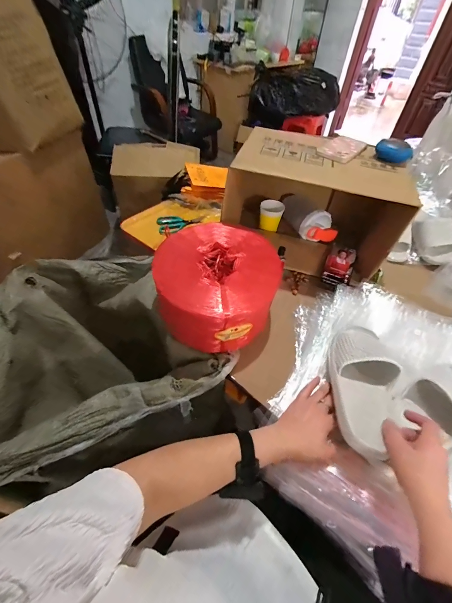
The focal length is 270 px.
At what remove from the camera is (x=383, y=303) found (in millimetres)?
621

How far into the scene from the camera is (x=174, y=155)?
1645mm

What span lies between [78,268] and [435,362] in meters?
0.82

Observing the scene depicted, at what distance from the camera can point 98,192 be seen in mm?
2135

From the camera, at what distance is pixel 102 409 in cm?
52.0

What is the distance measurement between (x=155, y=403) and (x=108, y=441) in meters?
0.11

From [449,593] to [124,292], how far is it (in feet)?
2.49

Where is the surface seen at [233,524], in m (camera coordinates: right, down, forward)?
(0.012, 0.388, 0.476)

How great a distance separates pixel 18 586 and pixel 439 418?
1.841 ft

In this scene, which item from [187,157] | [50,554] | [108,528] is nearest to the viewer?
[50,554]

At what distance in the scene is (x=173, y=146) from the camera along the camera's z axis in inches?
63.36

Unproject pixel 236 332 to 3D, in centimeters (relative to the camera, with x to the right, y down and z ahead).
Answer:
(2.0, 5.9, 52.1)

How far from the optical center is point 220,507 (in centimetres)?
48.4

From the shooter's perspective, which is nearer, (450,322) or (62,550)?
(62,550)

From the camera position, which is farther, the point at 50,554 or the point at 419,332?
the point at 419,332

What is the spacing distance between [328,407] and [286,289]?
0.32 metres

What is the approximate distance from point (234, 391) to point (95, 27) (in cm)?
260.6

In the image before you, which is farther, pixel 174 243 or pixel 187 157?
pixel 187 157

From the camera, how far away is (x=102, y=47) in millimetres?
1952

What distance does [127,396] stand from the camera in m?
0.53

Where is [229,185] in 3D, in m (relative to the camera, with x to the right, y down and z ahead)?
(0.008, -0.272, 0.643)

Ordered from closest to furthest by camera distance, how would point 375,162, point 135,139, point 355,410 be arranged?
point 355,410, point 375,162, point 135,139

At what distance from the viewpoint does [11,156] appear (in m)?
1.10
